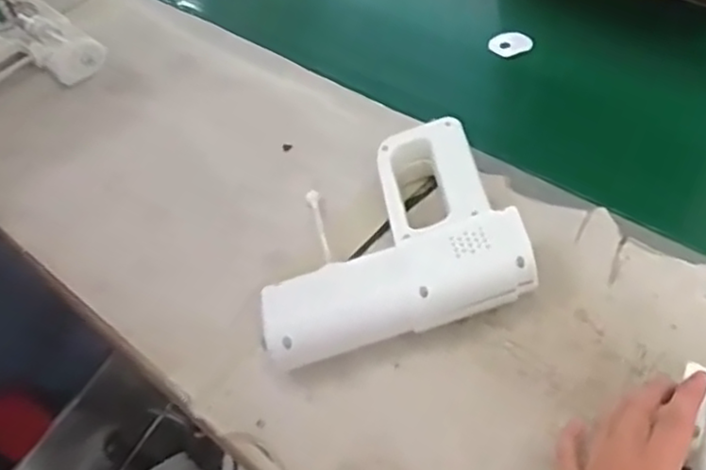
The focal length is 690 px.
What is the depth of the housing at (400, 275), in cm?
58.1
